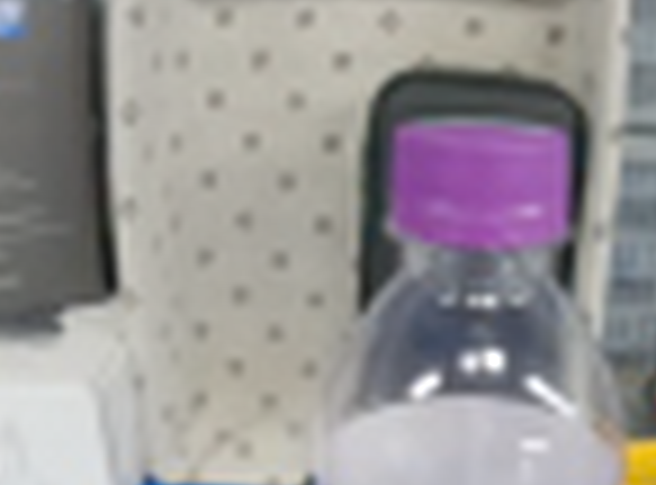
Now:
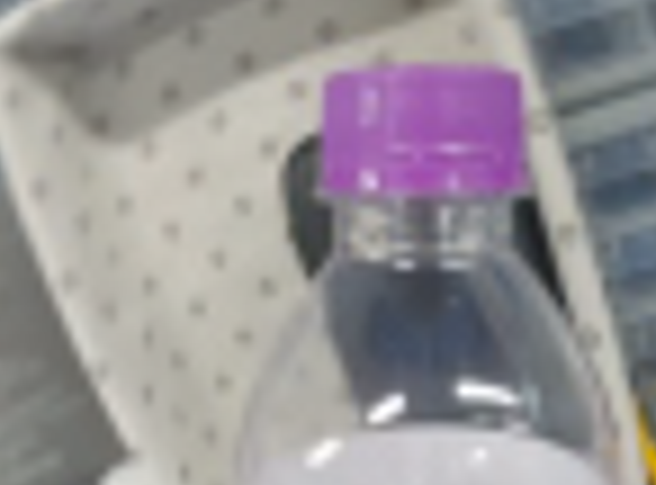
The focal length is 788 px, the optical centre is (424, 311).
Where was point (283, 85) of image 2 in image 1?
[378, 12]
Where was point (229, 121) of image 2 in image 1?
[314, 23]
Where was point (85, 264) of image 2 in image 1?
[147, 102]
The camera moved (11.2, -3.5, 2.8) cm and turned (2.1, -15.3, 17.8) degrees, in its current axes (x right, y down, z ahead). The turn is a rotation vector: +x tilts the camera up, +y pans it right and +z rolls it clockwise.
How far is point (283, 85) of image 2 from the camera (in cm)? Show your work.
In image 1: (378, 12)
Lens distortion: too large to triangulate
Depth by eye ≈ 39.5 cm
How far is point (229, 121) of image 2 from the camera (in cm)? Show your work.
In image 1: (314, 23)
Lens distortion: too large to triangulate
Depth by eye ≈ 40.4 cm
